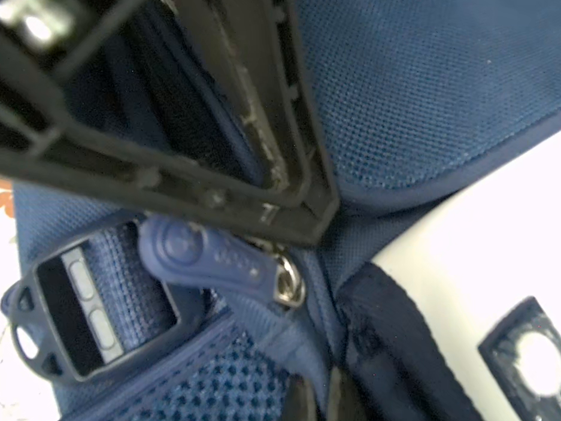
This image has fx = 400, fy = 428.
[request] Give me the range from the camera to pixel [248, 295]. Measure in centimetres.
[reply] 9.0 cm
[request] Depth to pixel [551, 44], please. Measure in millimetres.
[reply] 145 mm
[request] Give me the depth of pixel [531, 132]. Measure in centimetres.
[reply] 12.5 cm
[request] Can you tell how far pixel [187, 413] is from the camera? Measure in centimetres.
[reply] 9.5 cm
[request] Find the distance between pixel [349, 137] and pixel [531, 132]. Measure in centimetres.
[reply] 6.6 cm
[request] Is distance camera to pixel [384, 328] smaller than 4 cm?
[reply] no
